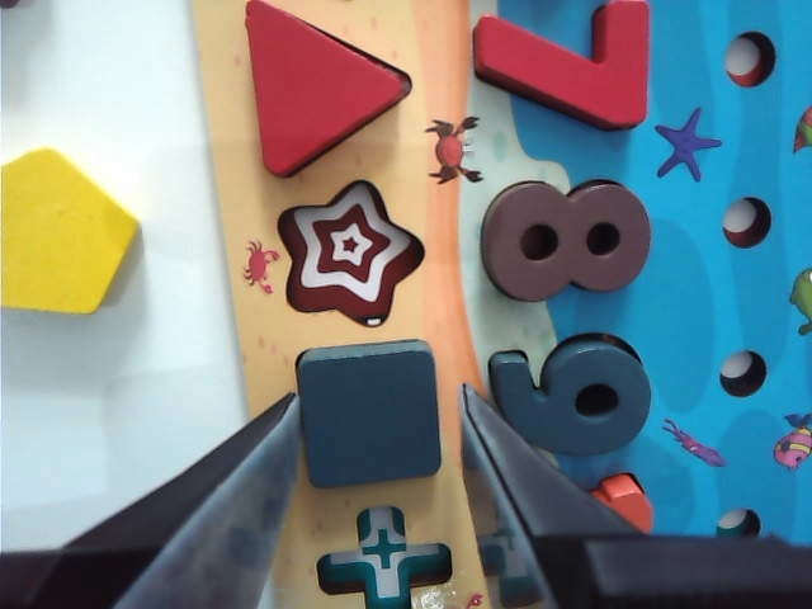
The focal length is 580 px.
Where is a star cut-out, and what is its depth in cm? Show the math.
Location: (350, 248)
Endpoints: (287, 286), (412, 234)
Size in pixels = √((412 - 287)² + (286 - 234)²) = 135 px
True size ≈ 3.3 cm
Distance = focal length × true size / size in pixels = 580 × 3.3 / 135 = 14.2 cm
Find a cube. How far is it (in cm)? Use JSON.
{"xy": [369, 412], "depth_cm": 13.2}
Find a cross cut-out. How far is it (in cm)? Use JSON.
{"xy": [385, 557], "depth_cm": 15.2}
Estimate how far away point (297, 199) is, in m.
0.136
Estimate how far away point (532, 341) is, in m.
0.145
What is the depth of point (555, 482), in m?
0.076
